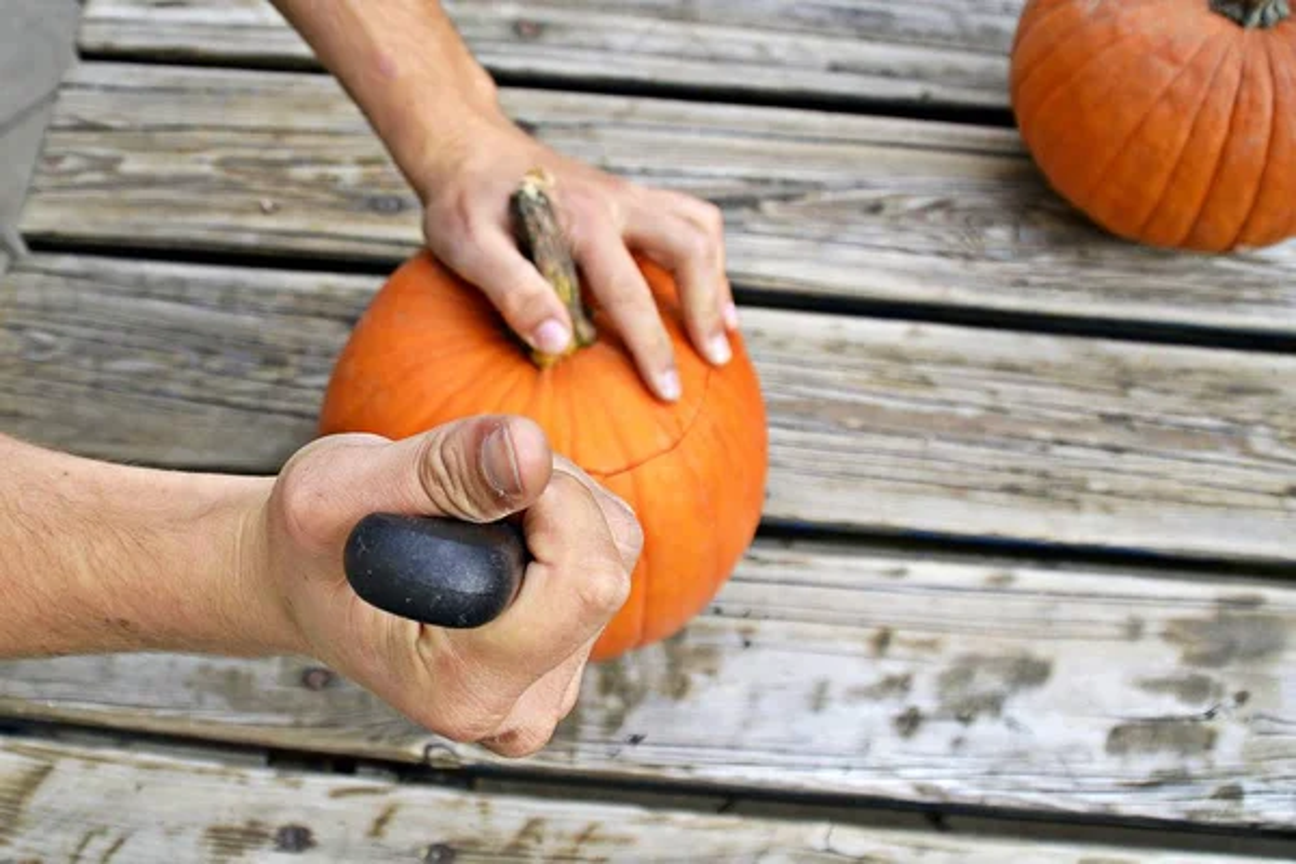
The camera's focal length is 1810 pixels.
I'm about to grab the orange pumpkin located at (579, 420). How wide is it? Roughly is fine. 23 centimeters
Can you estimate how far the orange pumpkin located at (579, 420) is from the pumpkin stem located at (549, 255)? Roughly is fine. 8 centimeters
